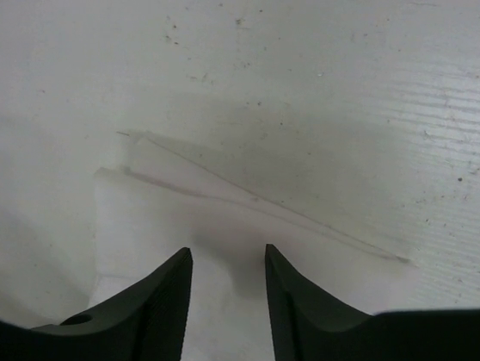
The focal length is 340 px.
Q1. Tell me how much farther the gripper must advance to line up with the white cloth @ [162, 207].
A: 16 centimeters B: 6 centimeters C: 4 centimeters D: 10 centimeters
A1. B: 6 centimeters

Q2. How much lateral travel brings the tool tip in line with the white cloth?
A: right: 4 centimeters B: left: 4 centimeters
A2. B: left: 4 centimeters

